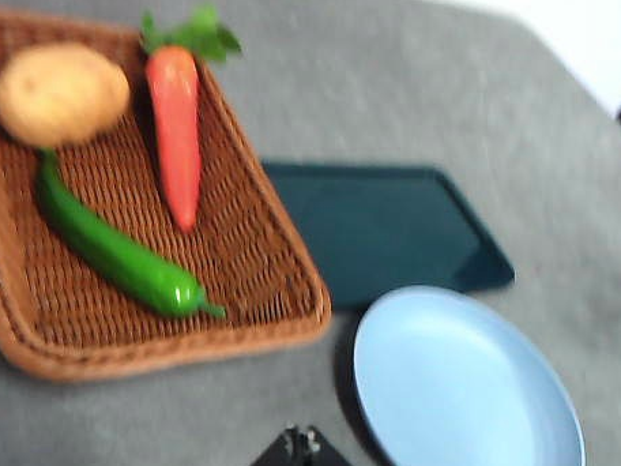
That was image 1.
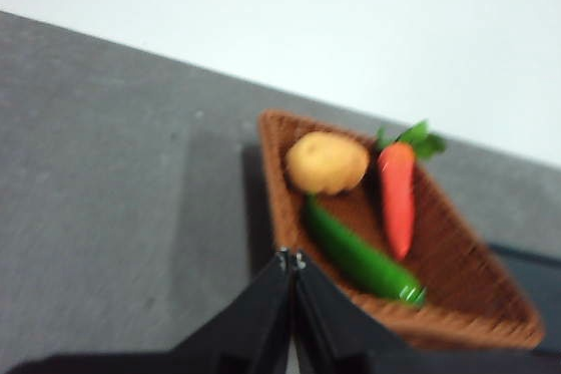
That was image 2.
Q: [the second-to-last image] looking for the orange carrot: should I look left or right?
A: left
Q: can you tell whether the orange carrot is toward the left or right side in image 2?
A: right
